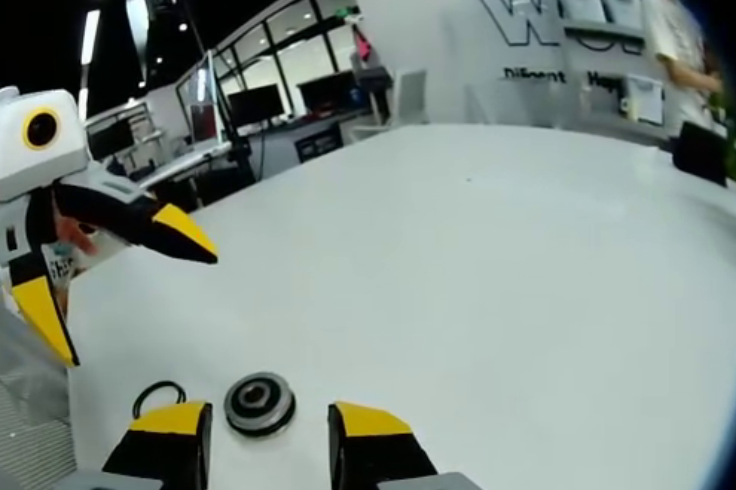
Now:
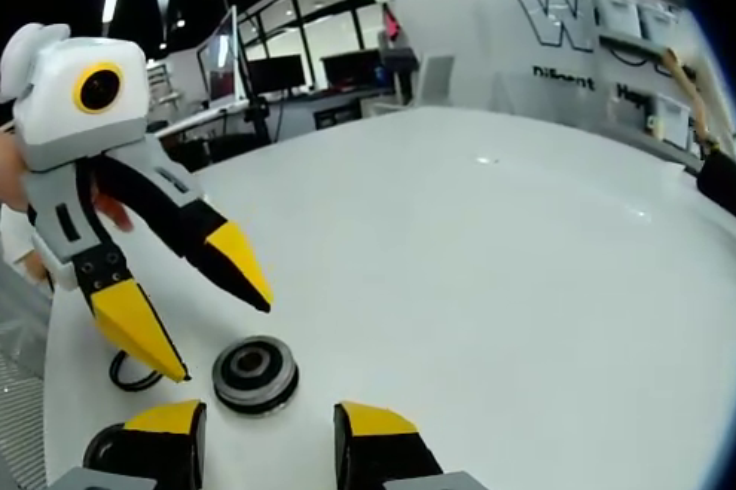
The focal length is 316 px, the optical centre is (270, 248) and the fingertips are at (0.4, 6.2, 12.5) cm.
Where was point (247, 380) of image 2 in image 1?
[252, 410]
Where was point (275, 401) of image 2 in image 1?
[277, 424]
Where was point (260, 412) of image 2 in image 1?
[265, 434]
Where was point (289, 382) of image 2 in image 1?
[288, 407]
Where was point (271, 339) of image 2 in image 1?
[270, 374]
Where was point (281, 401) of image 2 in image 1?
[282, 424]
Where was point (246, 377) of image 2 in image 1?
[251, 408]
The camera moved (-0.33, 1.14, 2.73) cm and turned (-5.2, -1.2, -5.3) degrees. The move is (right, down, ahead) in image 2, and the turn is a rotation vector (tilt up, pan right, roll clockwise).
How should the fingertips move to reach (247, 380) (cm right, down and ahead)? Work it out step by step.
In image 1: (252, 410)
Lens distortion: too large to triangulate
Depth by eye ≈ 13.7 cm
Right of the camera ≈ -1.1 cm
Down from the camera ≈ 6.1 cm
From the fingertips = (right, down, depth) − fingertips = (-1.1, 6.1, 13.7) − (0.4, 6.2, 12.5) = (-1.5, -0.1, 1.2) cm
Would closing now pinch that exact spot? maybe
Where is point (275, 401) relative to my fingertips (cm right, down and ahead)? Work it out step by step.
In image 1: (277, 424)
Lens distortion: too large to triangulate
Depth by eye ≈ 13.2 cm
Right of the camera ≈ 0.2 cm
Down from the camera ≈ 6.9 cm
From the fingertips = (right, down, depth) − fingertips = (0.2, 6.9, 13.2) − (0.4, 6.2, 12.5) = (-0.2, 0.7, 0.7) cm
Would closing now pinch that exact spot? maybe
